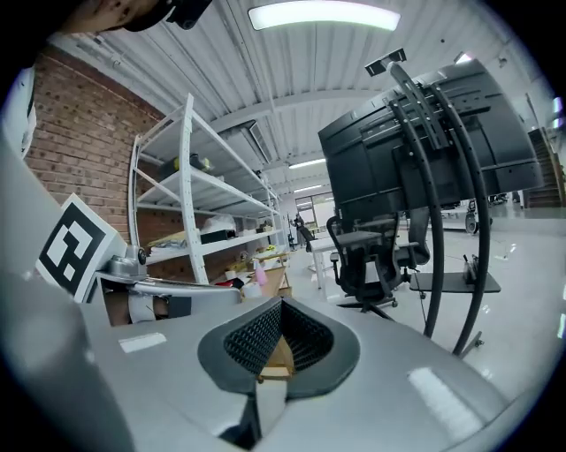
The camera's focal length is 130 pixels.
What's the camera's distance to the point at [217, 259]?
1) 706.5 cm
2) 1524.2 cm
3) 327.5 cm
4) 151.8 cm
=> 4)
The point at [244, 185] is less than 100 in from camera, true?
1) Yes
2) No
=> 1)
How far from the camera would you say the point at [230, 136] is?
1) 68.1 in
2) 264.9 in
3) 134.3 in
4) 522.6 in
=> 1)
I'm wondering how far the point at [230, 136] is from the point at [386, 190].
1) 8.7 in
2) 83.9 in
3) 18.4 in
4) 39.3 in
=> 2)
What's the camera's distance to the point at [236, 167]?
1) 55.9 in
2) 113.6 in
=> 1)
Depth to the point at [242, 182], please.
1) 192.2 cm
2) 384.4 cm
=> 1)
